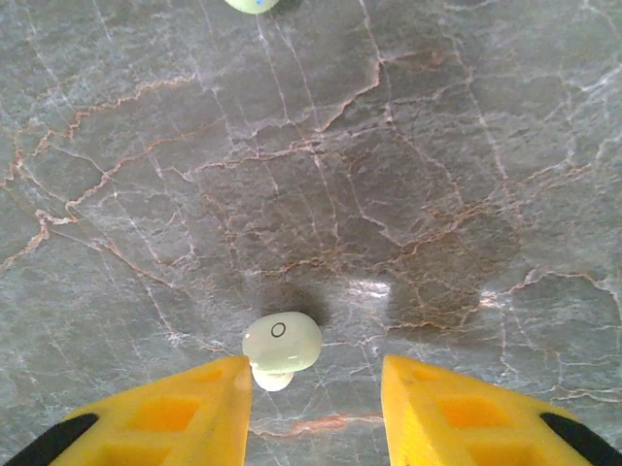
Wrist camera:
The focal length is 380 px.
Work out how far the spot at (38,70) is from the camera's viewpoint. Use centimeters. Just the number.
9.5
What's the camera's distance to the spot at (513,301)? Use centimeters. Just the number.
9.1
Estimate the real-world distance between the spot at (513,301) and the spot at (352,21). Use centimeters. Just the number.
7.3
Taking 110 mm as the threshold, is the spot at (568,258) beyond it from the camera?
No.
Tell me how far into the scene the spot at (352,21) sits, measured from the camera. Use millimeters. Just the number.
76
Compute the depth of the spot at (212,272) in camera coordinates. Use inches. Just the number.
4.2
